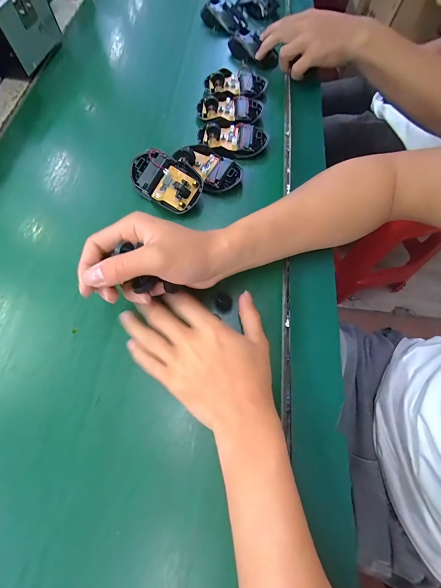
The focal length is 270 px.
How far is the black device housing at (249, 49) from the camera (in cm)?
45.8
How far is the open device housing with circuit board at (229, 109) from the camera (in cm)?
39.5
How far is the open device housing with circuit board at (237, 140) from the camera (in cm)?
37.0
